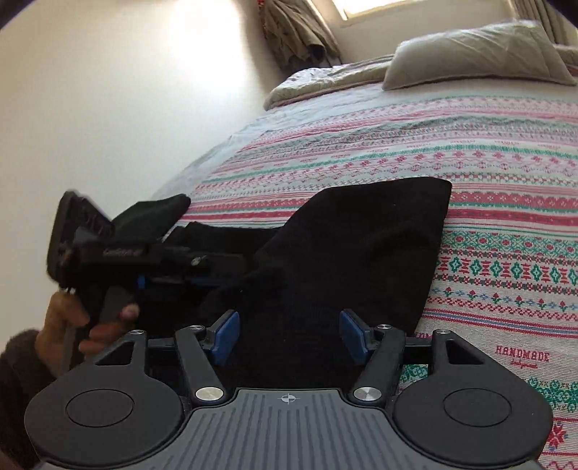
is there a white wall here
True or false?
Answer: true
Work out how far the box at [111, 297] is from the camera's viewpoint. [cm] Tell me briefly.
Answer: This photo doesn't show any box.
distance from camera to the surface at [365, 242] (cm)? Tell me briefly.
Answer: The depth at the surface at [365, 242] is 19.0 centimetres.
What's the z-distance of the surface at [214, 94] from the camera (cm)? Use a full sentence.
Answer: In camera coordinates, the surface at [214, 94] has a depth of 159.4 centimetres.
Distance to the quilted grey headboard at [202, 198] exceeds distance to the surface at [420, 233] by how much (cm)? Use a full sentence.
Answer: I can't find the quilted grey headboard in this picture.
